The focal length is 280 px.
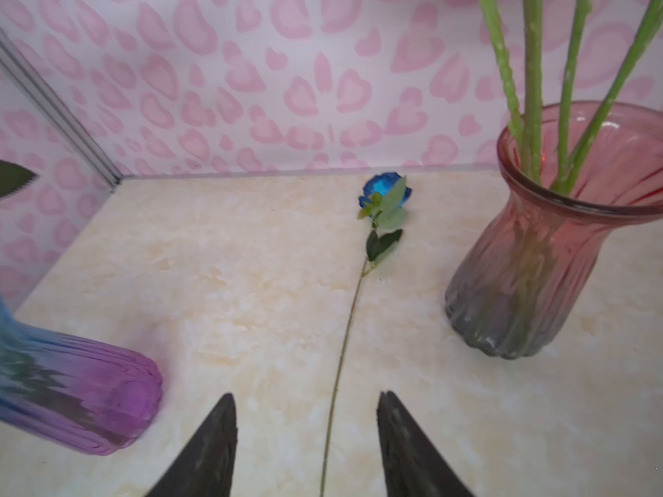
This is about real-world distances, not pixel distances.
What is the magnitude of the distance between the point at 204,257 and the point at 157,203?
0.729 ft

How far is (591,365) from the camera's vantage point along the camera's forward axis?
307 mm

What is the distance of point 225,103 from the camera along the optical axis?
50.2 centimetres

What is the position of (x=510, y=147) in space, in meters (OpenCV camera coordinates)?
(0.113, -0.061, 0.191)

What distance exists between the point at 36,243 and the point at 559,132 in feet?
2.84

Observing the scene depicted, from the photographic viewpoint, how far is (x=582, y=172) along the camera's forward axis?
209 millimetres

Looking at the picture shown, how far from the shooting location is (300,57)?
43.1 centimetres

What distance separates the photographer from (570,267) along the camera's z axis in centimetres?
21.0

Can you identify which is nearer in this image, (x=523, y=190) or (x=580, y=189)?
(x=523, y=190)

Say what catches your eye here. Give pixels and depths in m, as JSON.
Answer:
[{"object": "pink vase", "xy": [555, 258], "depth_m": 0.207}, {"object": "dark blue rose", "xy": [383, 191], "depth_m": 0.417}]

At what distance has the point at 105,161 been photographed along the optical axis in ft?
2.13

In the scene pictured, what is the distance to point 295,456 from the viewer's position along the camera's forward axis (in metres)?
0.29

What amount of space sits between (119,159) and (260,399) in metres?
0.68

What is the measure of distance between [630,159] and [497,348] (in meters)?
0.18

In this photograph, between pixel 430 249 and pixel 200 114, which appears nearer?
pixel 430 249

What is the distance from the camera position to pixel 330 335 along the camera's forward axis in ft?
1.17

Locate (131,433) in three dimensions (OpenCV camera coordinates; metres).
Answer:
(-0.229, 0.198, 0.294)

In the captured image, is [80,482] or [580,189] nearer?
[580,189]
